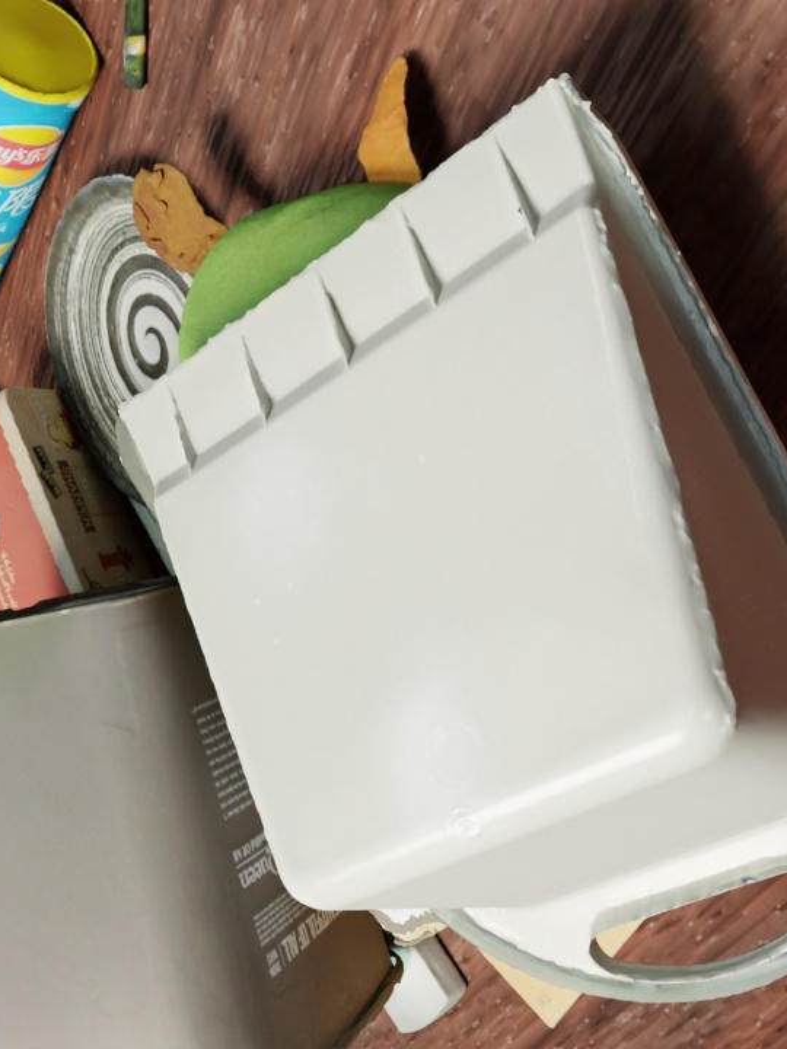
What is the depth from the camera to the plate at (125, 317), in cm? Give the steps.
Edge pixels: (132, 179), (90, 450)
True size across the line of sight ≈ 14.6 cm
Size in pixels = √((132 - 90)² + (450 - 179)²) = 274 px
Focal length ≈ 1340 px
Distance from the camera = focal length · true size / size in pixels = 1340 · 14.6 / 274 = 71.4 cm
